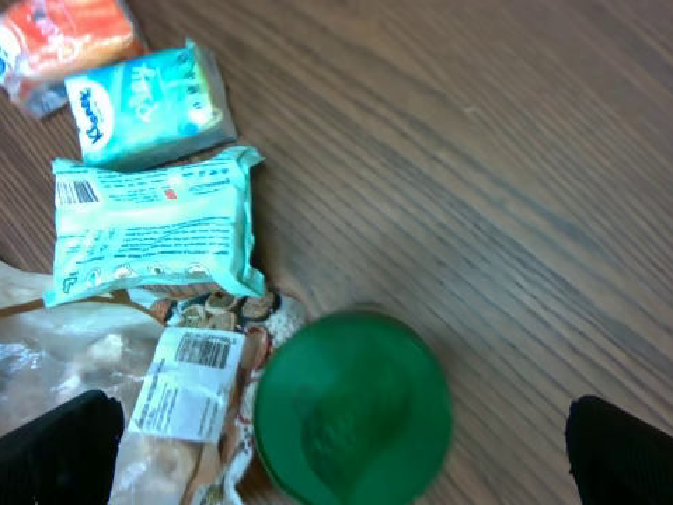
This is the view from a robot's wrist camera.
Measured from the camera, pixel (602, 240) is 22.1 centimetres away.
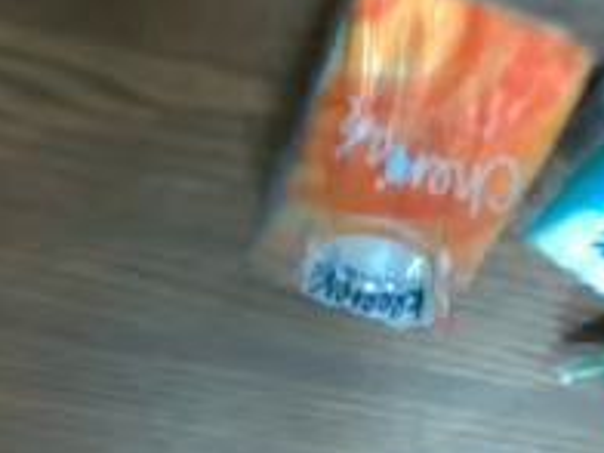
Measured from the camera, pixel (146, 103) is 24.2 centimetres away.
